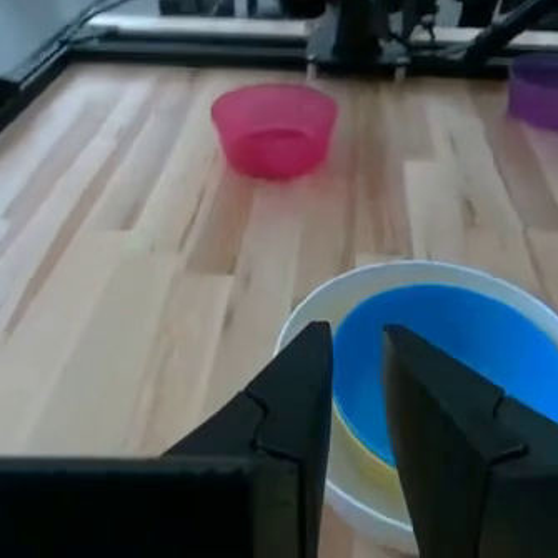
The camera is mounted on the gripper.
Let's figure out how wide the pink bowl @ (275, 117) is. I need it in centimetres. Reply in plain English. Answer: roughly 10.5 cm
what is distance of the white bowl @ (367, 505) to the camera
I need it in centimetres. Reply in plain English. Answer: It's 22.7 cm away.
